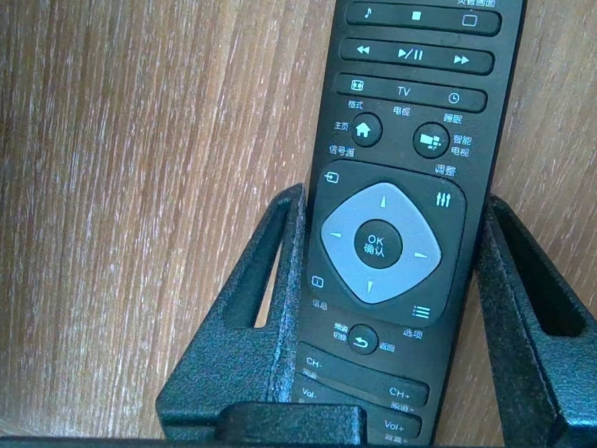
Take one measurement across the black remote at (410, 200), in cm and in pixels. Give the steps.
Physical size ~ 4.7 cm
Edge pixels: (310, 184), (481, 212)
Apparent size = sqrt((481 - 310)**2 + (212 - 184)**2) = 173 px
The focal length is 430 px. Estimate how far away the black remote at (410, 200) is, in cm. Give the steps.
Distance = focal length * physical size / apparent size = 430 * 4.7 / 173 = 11.7 cm
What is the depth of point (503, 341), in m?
0.090
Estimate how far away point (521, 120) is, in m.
0.124
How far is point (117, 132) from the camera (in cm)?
14.6
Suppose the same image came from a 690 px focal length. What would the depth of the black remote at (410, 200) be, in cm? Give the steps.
Distance = focal length * physical size / apparent size = 690 * 4.7 / 173 = 18.7 cm
